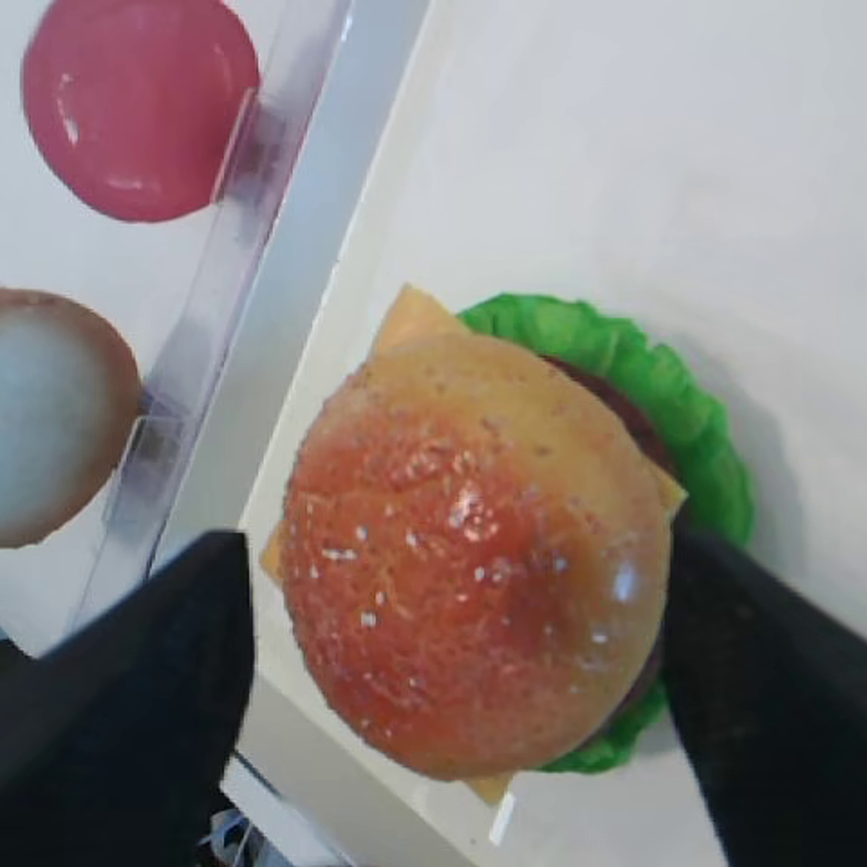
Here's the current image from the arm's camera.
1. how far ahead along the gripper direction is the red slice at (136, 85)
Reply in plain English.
Looking down the gripper's axis, the fingertips are behind the red slice at (136, 85) by 0.196 metres.
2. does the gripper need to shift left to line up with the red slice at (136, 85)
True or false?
true
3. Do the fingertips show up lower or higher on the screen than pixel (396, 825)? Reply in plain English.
In the image, the fingertips appear higher than pixel (396, 825).
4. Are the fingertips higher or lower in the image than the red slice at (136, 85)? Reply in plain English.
In the image, the fingertips appear lower than the red slice at (136, 85).
